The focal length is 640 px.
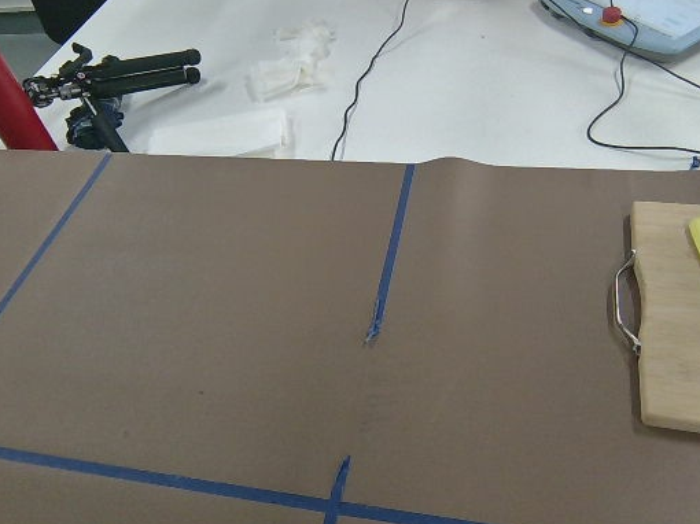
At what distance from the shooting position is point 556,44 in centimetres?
104.0

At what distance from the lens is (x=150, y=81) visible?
3.466 feet

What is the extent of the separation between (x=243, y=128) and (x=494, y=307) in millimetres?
567

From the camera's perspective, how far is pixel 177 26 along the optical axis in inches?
49.93

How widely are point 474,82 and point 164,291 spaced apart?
1.985 ft

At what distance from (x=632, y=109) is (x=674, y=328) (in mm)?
487

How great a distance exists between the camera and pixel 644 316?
544mm

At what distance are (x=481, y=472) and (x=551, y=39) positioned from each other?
812mm

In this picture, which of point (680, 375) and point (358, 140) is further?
point (358, 140)

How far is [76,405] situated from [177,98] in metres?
0.65

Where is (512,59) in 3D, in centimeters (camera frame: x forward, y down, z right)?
(103.2, -33.3, 26.7)

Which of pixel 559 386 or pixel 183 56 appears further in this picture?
pixel 183 56

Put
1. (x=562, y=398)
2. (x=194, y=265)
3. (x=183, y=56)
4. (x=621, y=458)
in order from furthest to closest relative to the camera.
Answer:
(x=183, y=56) > (x=194, y=265) > (x=562, y=398) > (x=621, y=458)

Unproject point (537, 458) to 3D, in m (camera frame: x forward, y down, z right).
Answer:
(0.496, 0.153, 0.145)

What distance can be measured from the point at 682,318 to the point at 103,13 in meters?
1.29

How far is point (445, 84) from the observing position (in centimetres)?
101.3

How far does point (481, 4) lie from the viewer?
1.16m

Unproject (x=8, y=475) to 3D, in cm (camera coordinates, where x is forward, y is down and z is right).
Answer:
(55.7, 18.2, -29.0)

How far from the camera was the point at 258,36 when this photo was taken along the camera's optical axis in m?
1.20

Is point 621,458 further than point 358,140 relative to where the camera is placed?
No

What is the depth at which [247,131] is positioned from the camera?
1.00 m

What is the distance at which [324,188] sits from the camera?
73.6 centimetres

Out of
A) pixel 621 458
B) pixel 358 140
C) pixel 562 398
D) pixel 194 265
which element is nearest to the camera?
pixel 621 458
